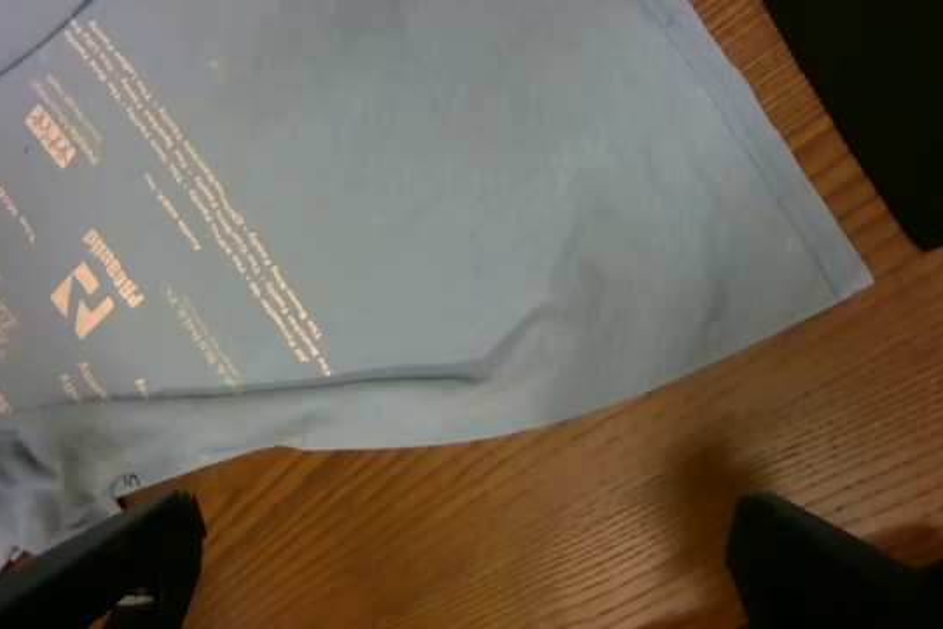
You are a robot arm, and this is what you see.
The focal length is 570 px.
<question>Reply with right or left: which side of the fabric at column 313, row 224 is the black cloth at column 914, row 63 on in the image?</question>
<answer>right</answer>
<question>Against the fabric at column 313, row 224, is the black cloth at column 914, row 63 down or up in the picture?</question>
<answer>up</answer>
